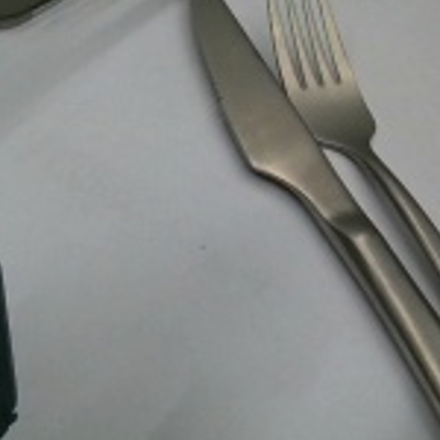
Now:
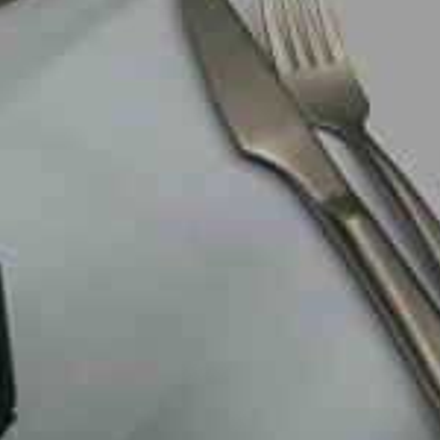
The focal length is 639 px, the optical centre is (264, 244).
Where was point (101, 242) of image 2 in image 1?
[114, 256]
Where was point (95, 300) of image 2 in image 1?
[108, 313]
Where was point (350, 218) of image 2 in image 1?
[357, 235]
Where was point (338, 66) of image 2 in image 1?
[345, 86]
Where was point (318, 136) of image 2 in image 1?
[325, 155]
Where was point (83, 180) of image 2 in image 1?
[97, 196]
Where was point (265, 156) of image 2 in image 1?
[274, 174]
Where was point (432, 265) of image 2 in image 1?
[437, 281]
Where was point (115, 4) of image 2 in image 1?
[128, 25]
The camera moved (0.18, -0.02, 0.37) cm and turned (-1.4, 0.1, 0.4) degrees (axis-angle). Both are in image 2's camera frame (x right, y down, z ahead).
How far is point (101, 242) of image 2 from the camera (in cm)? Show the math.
Same point in image 1: (114, 256)
Lens distortion: small
Corrected for the turn = (114, 256) rotated by (1.4, -0.1, -0.4) degrees = (113, 241)
Parallax in x = 113 - 101 = 12 px
Pixels from centre = 113 - 264 = -151 px
Depth = (focal length · move right - pixels from centre · move ahead) / parallax = (639 · 0.18 - (-151) · 0.37) / 12 = (115.02 - (-55.87)) / 12 = 170.89 / 12 = 14.2 cm
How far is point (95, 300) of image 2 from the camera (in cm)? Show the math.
Same point in image 1: (108, 313)
Lens distortion: small
Corrected for the turn = (108, 313) rotated by (1.4, -0.1, -0.4) degrees = (108, 298)
Parallax in x = 108 - 95 = 13 px
Pixels from centre = 108 - 264 = -156 px
Depth = (focal length · move right - pixels from centre · move ahead) / parallax = (639 · 0.18 - (-156) · 0.37) / 13 = (115.02 - (-57.72)) / 13 = 172.74 / 13 = 13.3 cm
